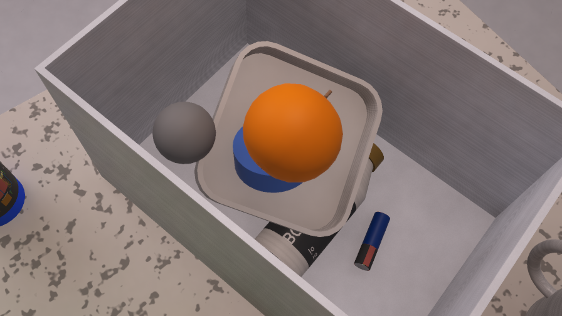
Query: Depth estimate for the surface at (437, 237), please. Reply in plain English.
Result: The surface at (437, 237) has a depth from the camera of 0.498 m.
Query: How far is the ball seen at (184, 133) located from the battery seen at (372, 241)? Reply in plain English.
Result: The vector from the ball seen at (184, 133) to the battery seen at (372, 241) has a length of 0.196 m.
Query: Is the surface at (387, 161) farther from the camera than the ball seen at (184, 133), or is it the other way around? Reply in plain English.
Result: Out of the surface at (387, 161) and the ball seen at (184, 133), the one further from the camera is the surface at (387, 161).
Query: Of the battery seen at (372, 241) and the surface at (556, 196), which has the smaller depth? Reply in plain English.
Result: Between the battery seen at (372, 241) and the surface at (556, 196), the one closer to the camera is the surface at (556, 196).
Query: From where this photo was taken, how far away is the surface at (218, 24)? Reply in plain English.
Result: The depth of the surface at (218, 24) is 0.509 m.
